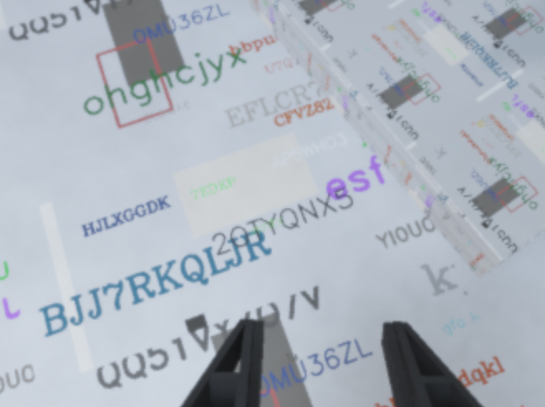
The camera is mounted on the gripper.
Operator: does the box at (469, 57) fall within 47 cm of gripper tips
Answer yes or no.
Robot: Yes
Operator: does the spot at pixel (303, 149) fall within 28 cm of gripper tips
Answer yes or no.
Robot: Yes
